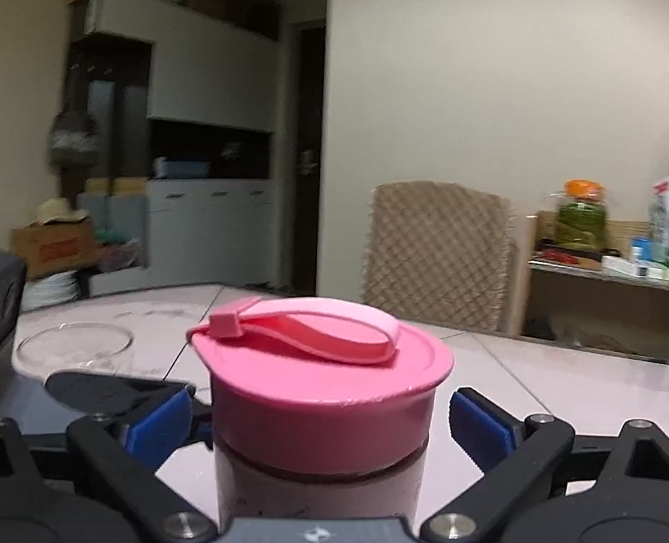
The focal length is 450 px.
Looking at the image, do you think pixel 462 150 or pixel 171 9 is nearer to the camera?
pixel 462 150

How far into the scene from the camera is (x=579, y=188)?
1033 millimetres

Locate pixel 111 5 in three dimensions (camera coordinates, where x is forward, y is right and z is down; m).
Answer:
(1.790, -1.099, -1.351)

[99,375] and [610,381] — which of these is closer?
[99,375]

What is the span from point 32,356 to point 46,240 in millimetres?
1896

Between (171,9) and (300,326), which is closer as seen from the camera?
(300,326)

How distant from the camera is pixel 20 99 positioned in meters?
1.752

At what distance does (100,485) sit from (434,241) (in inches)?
47.74

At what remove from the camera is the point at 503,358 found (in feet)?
1.693

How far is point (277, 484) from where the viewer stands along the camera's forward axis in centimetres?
12.9

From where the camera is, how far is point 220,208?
279.6cm

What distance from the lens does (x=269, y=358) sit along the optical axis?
0.466 ft

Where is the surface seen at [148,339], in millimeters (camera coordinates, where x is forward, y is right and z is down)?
(519, -227, 82)

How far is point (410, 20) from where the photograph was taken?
129.5 cm

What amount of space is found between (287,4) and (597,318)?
296.9cm

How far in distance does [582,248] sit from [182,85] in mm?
2227

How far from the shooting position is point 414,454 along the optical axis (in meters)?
0.137

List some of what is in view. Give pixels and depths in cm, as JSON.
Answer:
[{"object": "quilted chair", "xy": [439, 253], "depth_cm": 122.8}, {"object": "pale tiled table", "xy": [592, 362], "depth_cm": 49.9}]
